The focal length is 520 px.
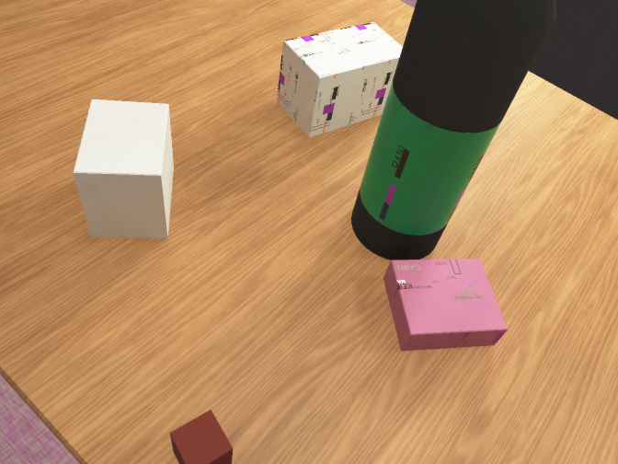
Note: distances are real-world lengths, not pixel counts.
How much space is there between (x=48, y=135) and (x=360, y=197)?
0.31m

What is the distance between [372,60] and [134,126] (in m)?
0.26

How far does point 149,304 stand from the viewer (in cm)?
42.0

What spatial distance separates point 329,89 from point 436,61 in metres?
0.21

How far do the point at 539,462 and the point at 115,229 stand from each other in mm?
380

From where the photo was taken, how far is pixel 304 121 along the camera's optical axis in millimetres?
567

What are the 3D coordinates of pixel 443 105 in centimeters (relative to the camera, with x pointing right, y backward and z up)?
(9.1, -34.9, 8.6)

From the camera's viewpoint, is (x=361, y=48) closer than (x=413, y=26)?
No

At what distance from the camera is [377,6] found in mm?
786

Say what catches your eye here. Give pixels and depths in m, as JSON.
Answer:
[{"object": "box", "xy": [442, 304], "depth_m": 0.423}]

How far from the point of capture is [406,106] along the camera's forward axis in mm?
369

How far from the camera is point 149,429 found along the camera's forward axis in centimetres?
36.0

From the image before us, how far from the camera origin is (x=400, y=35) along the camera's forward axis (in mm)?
743

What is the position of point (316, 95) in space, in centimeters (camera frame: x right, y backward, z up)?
(0.8, -52.9, 13.8)

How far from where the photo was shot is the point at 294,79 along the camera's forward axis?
554 mm

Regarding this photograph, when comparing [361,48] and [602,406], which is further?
[361,48]

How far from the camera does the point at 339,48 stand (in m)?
0.55

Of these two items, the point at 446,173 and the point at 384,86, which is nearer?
the point at 446,173
